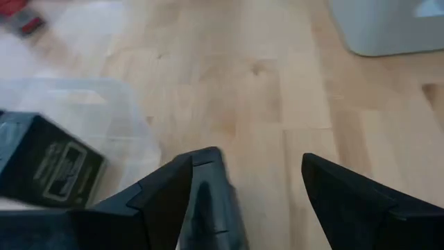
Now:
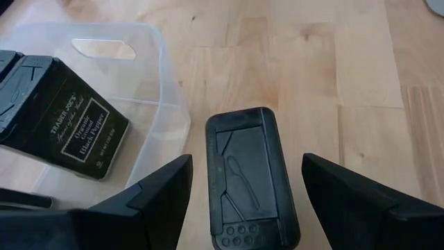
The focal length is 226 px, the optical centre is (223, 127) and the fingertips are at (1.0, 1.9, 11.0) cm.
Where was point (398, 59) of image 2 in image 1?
[327, 88]
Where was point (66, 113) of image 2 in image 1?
[48, 159]
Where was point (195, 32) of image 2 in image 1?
[162, 71]
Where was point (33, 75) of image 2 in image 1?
[17, 130]
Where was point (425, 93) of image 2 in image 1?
[346, 116]
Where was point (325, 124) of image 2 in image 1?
[274, 147]
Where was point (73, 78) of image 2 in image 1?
[52, 128]
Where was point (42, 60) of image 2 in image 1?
[24, 117]
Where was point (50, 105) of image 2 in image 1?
[33, 155]
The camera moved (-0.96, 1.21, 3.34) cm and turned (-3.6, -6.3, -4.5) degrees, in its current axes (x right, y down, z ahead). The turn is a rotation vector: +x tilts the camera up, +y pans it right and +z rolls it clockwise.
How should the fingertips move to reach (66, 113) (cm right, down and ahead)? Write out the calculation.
Same point in image 1: (48, 159)
Lens distortion: small
Without the rotation = (48, 159) rotated by (3.6, 6.3, 4.5) degrees = (84, 131)
Parallax in x = 84 - 66 = 18 px
Pixels from centre = 84 - 223 = -139 px
Depth = (focal length * move right - pixels from centre * move ahead) / parallax = (226 * (-0.96) - (-139) * 3.34) / 18 = (-216.96 - (-464.26)) / 18 = 247.3 / 18 = 13.7 cm
Right of the camera ~ -9.7 cm
Down from the camera ~ -0.8 cm
From the fingertips = (right, down, depth) - fingertips = (-9.7, -0.8, 13.7) - (1.0, 1.9, 11.0) = (-10.7, -2.7, 2.7) cm
Is that point where the fingertips would close? no
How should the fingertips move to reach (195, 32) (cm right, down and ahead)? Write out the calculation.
Same point in image 1: (162, 71)
Lens distortion: small
Without the rotation = (162, 71) rotated by (3.6, 6.3, 4.5) degrees = (192, 53)
Parallax in y = 53 - 32 = 21 px
Pixels from centre = 53 - 127 = -74 px
Depth = (focal length * move down - pixels from centre * move ahead) / parallax = (226 * 1.21 - (-74) * 3.34) / 21 = (273.46 - (-247.16)) / 21 = 520.62 / 21 = 24.8 cm
Right of the camera = (x - centre x) * depth / focal length = (195 - 223) * 24.8 / 226 = -3.1 cm
Down from the camera = (y - centre y) * depth / focal length = (32 - 127) * 24.8 / 226 = -10.4 cm
From the fingertips = (right, down, depth) - fingertips = (-3.1, -10.4, 24.8) - (1.0, 1.9, 11.0) = (-4.1, -12.3, 13.8) cm
Is that point where the fingertips would close? no
